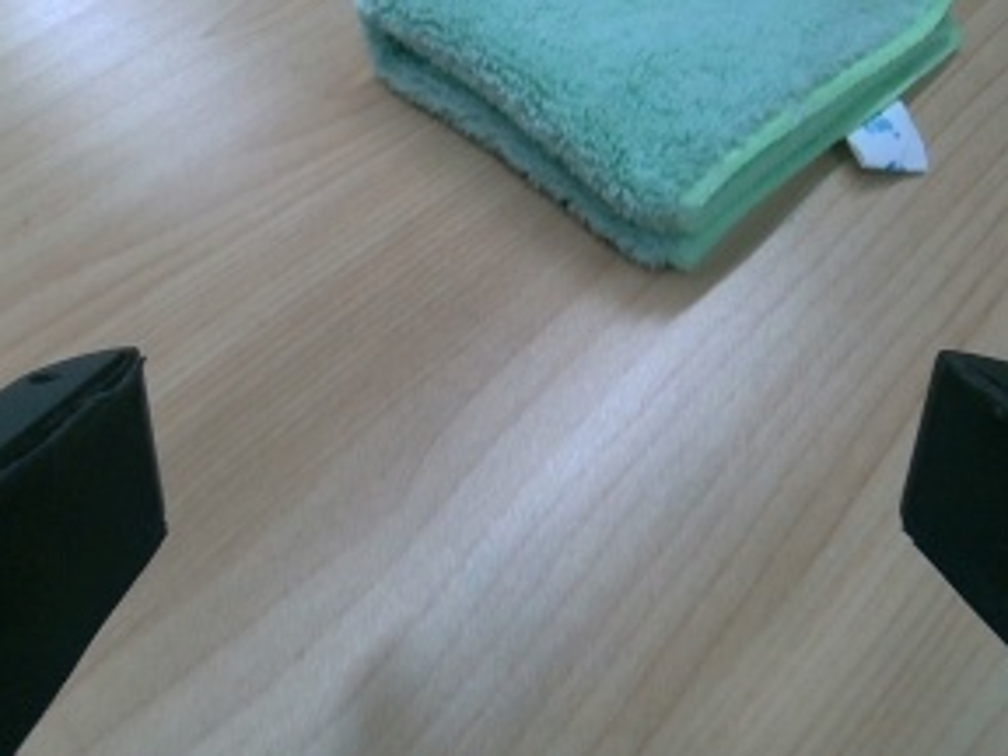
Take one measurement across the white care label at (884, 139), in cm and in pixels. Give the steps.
Actual size ≈ 1.7 cm
Opposite edges: (873, 117), (901, 173)
Size in the image = √((901 − 873)² + (173 − 117)²) = 63 px
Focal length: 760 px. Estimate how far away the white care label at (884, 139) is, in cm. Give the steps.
Depth = focal length × actual size ÷ size in the image = 760 × 1.7 ÷ 63 = 20.5 cm
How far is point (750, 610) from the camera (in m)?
0.146
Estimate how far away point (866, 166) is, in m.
0.198
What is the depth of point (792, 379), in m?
0.169
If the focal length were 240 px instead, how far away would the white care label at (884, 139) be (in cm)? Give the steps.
Depth = focal length × actual size ÷ size in the image = 240 × 1.7 ÷ 63 = 6.5 cm
